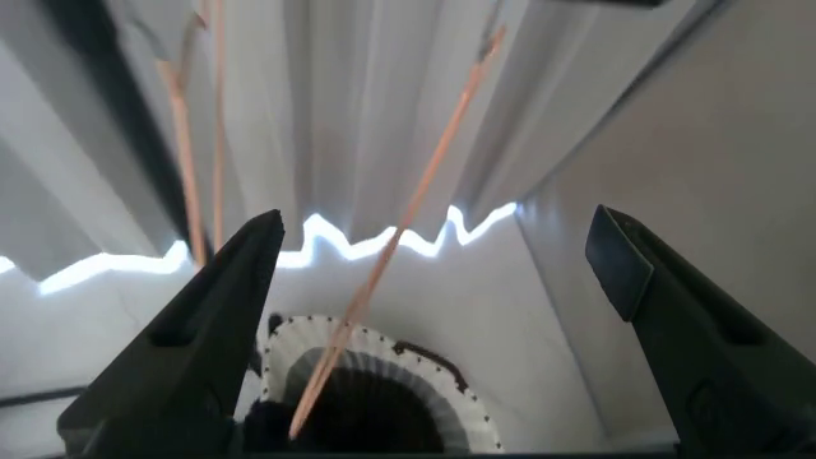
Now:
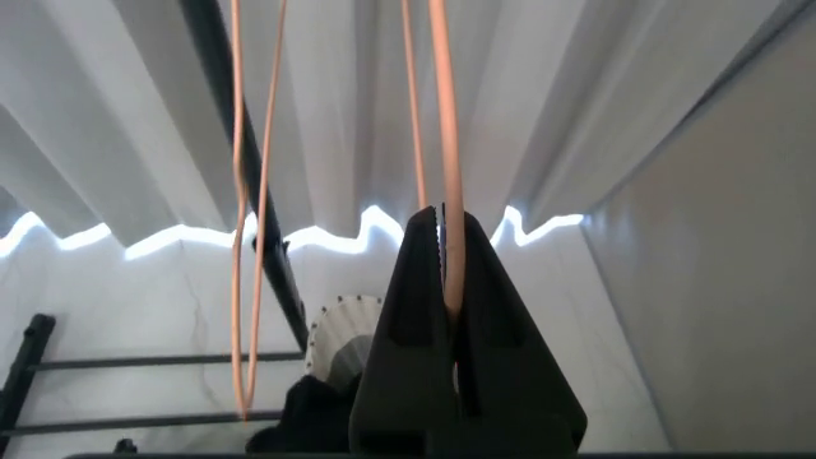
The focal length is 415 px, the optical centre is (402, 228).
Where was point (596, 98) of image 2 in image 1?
[521, 105]
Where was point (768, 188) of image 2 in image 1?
[669, 184]
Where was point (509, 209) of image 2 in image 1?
[451, 210]
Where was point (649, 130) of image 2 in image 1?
[570, 130]
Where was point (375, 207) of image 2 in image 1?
[317, 216]
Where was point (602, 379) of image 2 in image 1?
[538, 357]
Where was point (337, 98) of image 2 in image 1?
[271, 119]
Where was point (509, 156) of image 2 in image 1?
[444, 161]
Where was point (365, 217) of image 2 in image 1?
[307, 227]
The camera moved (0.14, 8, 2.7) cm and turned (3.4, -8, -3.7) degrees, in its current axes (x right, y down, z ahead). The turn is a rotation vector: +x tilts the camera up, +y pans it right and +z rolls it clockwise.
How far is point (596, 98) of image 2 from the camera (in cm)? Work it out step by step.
Match in image 1: (521, 105)
Lens distortion: small
Corrected for the turn = (521, 105) rotated by (-3.4, 8, 3.7) degrees = (592, 136)
Shift in y = 136 − 98 = 38 px
Pixels from centre = 136 − 228 = -92 px
Depth = (focal length × move down − pixels from centre × move ahead) ÷ shift = (415 × 8 − (-92) × 2.7) ÷ 38 = (3320 − (-248.4)) ÷ 38 = 3568.4 ÷ 38 = 93.9 cm
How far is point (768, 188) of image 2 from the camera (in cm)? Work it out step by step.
Match in image 1: (669, 184)
Lens distortion: too large to triangulate
Depth ≈ 84.6 cm
